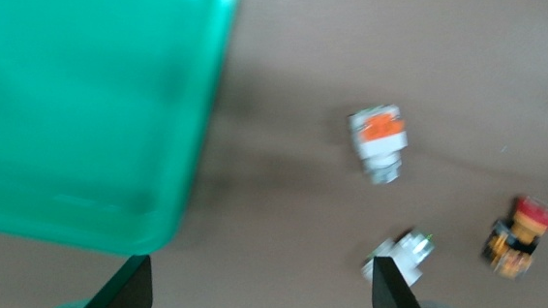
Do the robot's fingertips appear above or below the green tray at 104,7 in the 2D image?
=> below
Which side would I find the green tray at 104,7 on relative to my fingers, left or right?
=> left
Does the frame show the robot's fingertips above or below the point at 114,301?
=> above
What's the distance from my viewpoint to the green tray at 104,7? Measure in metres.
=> 0.294
